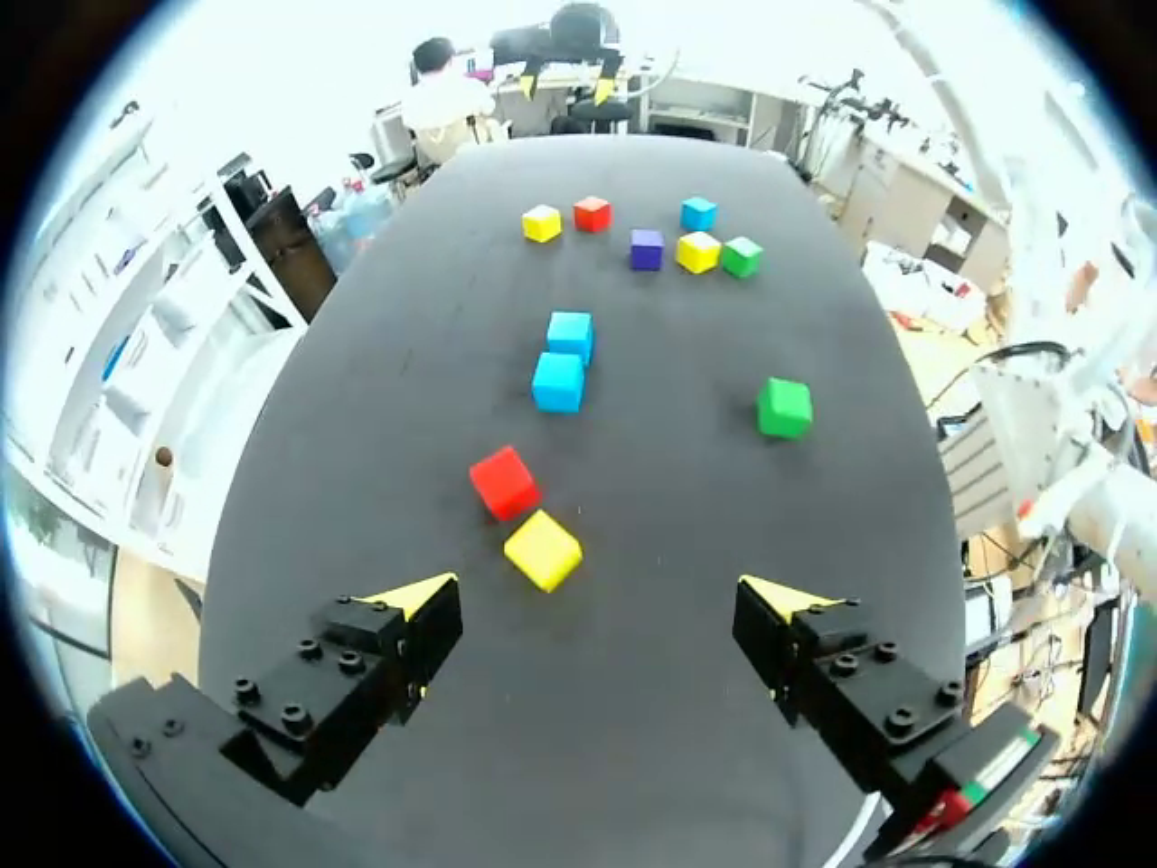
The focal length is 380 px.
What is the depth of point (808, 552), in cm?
22.1
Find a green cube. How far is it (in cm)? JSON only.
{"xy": [785, 402], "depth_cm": 24.4}
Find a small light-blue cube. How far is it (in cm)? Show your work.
Location: (555, 387)
Edge pixels: (557, 353), (557, 411)
Size in the image = 411 - 353 = 58 px
True size ≈ 4.1 cm
Depth = focal length × true size / size in the image = 380 × 4.1 / 58 = 26.9 cm
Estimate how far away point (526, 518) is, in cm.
24.0
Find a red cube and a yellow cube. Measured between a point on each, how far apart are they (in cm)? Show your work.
Red cube: pixel (508, 489), depth ≈ 22.2 cm
Yellow cube: pixel (539, 547), depth ≈ 20.4 cm
Difference in the image plane ≈ 3.6 cm
Depth difference = 22.2 - 20.4 = 1.8 cm
Total distance = √(difference in the image plane² + depth difference²) = √(3.6² + 1.8²) = 4.0 cm
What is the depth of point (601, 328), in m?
0.317
